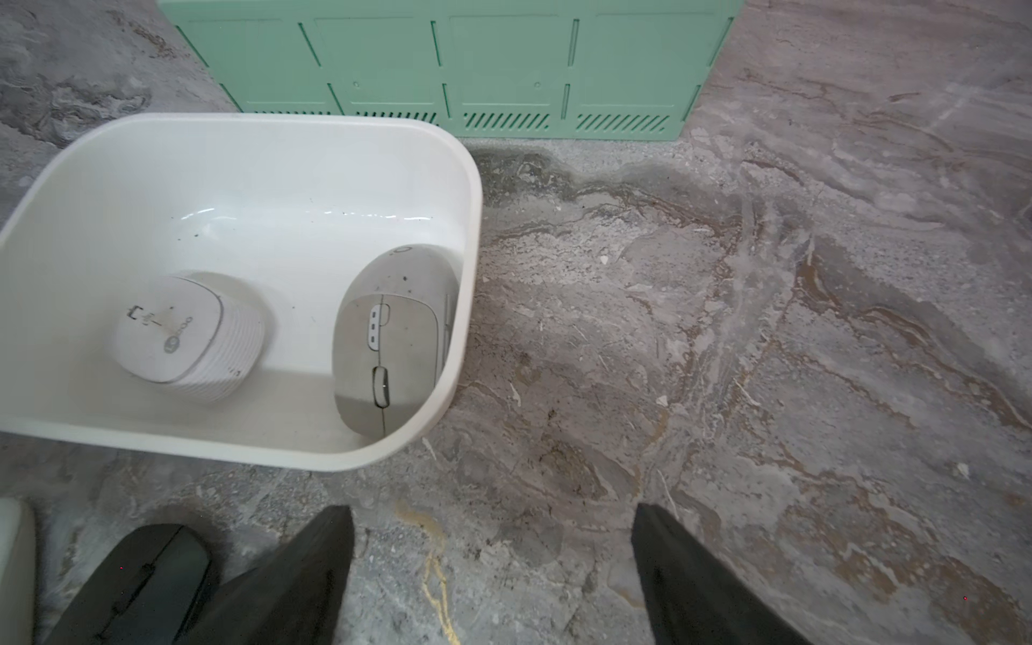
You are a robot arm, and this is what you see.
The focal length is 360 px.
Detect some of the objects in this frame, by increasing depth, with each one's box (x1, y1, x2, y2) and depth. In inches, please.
black computer mouse: [45, 524, 217, 645]; 6.5 in
gray computer mouse: [332, 245, 458, 439]; 7.2 in
white plastic object: [111, 276, 264, 403]; 7.5 in
green plastic basket: [160, 0, 741, 140]; 8.6 in
white plastic container: [0, 114, 482, 470]; 10.2 in

